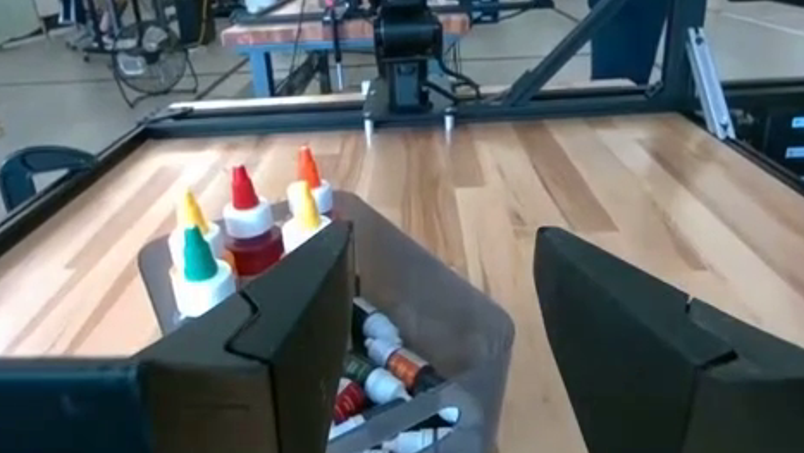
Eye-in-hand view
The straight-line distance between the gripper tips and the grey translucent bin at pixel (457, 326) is 0.19 m.
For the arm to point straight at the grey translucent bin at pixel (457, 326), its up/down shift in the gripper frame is 0.13 m down.
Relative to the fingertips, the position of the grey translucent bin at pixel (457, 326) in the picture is lower.
